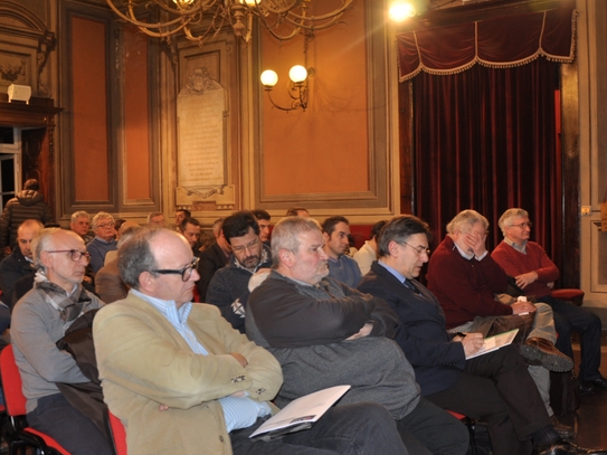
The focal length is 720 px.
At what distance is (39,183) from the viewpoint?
9936 millimetres

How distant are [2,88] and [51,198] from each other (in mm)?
1568

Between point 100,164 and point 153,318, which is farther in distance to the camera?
point 100,164

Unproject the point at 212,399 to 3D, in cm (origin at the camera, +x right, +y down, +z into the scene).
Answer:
(-26, 50, 209)

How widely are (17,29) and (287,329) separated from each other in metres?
8.49

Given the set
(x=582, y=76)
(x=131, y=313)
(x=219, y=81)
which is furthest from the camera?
(x=219, y=81)

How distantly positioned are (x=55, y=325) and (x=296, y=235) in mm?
1083

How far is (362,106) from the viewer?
8.68 meters

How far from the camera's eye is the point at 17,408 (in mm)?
2904

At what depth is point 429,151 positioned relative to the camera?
8277 millimetres

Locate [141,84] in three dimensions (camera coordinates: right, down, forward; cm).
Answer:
(-237, -209, 1052)

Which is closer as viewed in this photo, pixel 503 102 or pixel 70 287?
pixel 70 287

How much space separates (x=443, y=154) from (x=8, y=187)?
6069mm

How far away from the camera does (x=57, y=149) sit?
997 centimetres

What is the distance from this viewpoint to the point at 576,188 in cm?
737

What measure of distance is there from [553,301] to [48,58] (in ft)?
24.8

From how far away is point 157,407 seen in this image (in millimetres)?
2059

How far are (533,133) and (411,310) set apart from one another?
203 inches

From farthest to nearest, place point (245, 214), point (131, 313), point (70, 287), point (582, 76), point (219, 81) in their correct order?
point (219, 81), point (582, 76), point (245, 214), point (70, 287), point (131, 313)

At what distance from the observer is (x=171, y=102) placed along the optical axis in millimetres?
10372

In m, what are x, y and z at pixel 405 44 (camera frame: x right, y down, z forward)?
(1.16, -2.10, 8.28)

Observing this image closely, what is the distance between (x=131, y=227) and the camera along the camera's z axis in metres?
4.44

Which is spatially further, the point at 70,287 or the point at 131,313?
the point at 70,287
